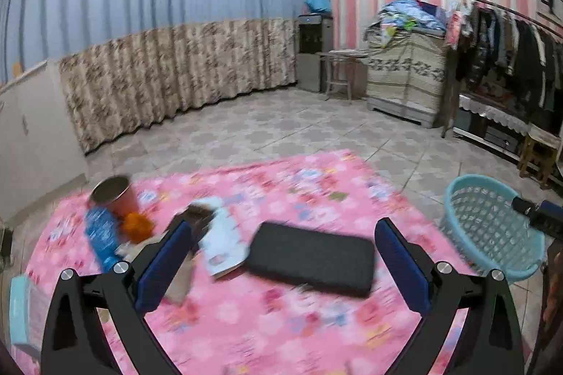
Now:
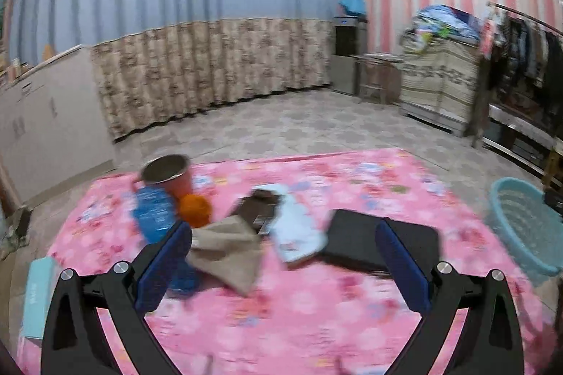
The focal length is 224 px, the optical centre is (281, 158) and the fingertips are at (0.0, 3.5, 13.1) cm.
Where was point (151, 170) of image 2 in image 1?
[98, 192]
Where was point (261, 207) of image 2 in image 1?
[195, 222]
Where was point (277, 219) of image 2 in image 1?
[208, 233]
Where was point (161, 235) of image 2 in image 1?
[107, 252]
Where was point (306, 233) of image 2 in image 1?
[232, 246]
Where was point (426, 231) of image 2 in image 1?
[359, 243]
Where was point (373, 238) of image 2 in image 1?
[299, 251]
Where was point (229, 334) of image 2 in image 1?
[165, 339]
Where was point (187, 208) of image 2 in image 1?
[131, 225]
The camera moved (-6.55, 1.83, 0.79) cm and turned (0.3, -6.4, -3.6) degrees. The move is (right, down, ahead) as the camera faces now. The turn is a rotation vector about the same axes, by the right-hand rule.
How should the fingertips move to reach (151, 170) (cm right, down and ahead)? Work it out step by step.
In image 1: (98, 192)
Lens distortion: too large to triangulate
Estimated depth ≈ 29.1 cm
Right of the camera ≈ -19.3 cm
Down from the camera ≈ 1.7 cm
From the fingertips = (right, down, depth) − fingertips = (-19.3, 1.7, 29.1) − (0.0, 3.5, 13.1) = (-19.3, -1.8, 16.0) cm
Is that point where the fingertips would close? no
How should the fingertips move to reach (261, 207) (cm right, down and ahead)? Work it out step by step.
In image 1: (195, 222)
Lens distortion: too large to triangulate
Estimated depth ≈ 27.6 cm
Right of the camera = (x − centre x) × depth ÷ focal length = (261 − 281) × 27.6 ÷ 224 = -2.5 cm
Down from the camera = (y − centre y) × depth ÷ focal length = (207 − 158) × 27.6 ÷ 224 = 6.0 cm
From the fingertips = (right, down, depth) − fingertips = (-2.5, 6.0, 27.6) − (0.0, 3.5, 13.1) = (-2.5, 2.5, 14.5) cm
Is that point where the fingertips would close? no
